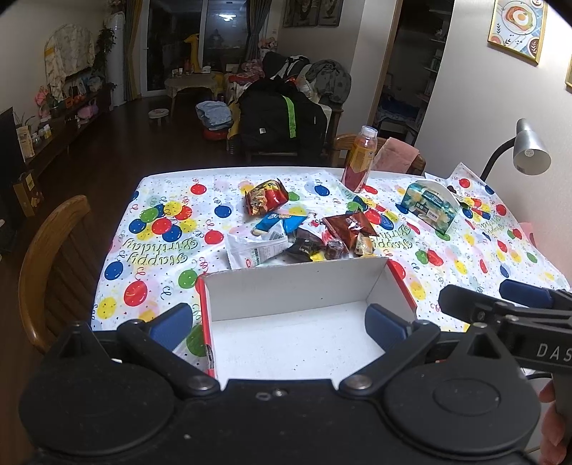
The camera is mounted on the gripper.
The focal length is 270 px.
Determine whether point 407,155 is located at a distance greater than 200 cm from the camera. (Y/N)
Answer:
N
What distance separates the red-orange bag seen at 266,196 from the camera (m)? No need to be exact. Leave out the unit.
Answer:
0.57
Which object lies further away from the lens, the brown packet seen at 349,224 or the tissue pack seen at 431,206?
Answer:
tissue pack
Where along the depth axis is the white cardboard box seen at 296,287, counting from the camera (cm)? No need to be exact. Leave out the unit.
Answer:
38
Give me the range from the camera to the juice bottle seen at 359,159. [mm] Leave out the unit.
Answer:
659
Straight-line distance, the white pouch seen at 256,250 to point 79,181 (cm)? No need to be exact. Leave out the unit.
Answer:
226
